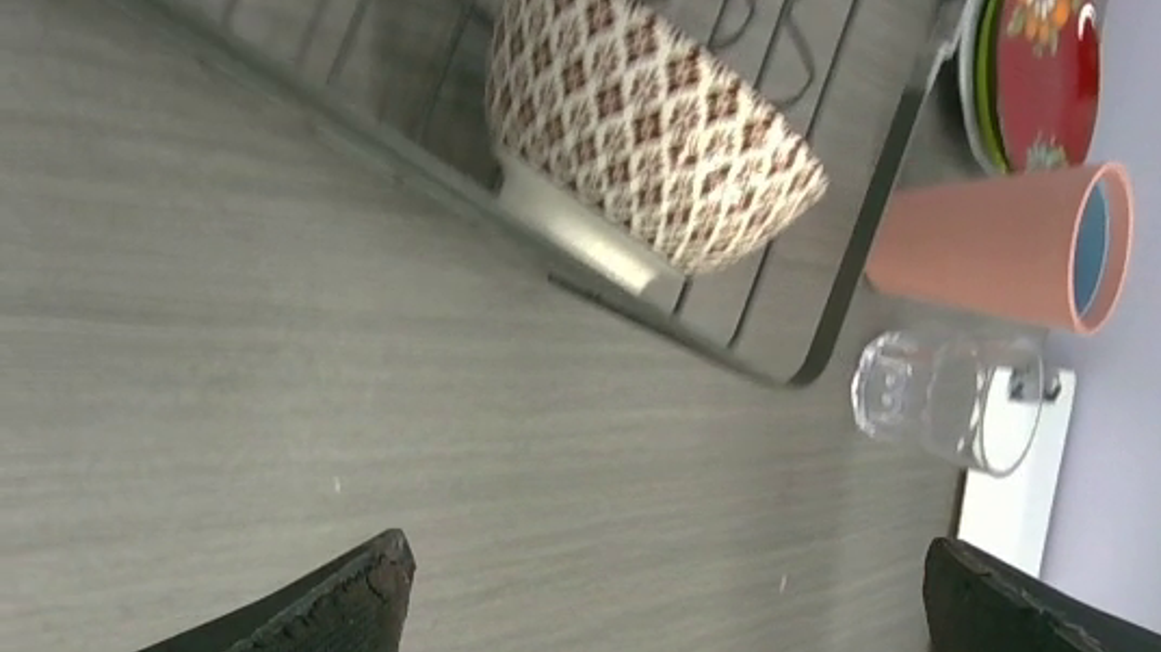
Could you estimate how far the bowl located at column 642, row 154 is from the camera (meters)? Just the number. 0.223
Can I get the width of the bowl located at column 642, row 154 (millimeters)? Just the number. 95
